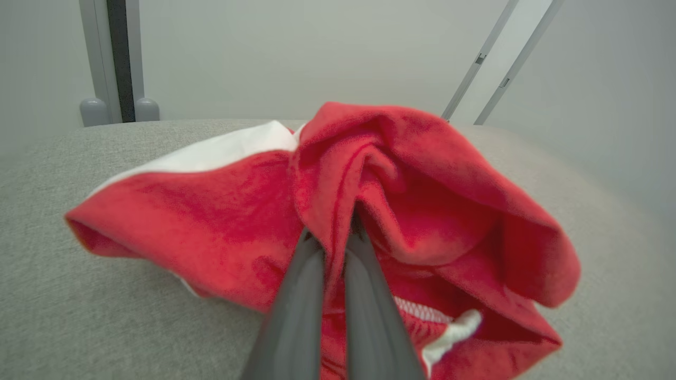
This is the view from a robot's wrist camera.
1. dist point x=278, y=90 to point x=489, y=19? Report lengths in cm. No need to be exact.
79 cm
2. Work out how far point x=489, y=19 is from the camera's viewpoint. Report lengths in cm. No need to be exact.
85 cm
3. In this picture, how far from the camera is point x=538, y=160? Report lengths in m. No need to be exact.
0.52 m
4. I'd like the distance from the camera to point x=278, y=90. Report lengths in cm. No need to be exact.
61 cm
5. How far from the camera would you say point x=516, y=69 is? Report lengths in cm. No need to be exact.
83 cm
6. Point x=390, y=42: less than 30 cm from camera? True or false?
False
